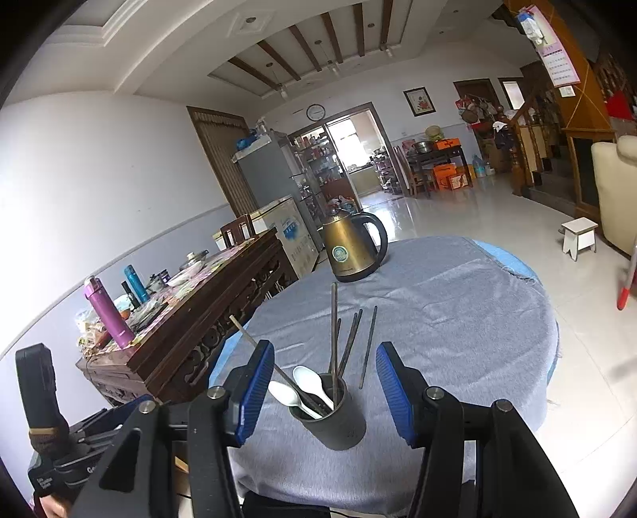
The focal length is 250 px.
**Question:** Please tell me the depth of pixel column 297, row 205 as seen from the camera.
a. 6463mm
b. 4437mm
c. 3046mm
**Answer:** c

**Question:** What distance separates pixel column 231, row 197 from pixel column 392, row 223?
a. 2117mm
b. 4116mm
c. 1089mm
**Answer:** a

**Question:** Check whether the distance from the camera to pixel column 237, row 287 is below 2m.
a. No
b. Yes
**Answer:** b

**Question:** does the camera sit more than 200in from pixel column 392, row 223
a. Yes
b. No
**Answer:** b

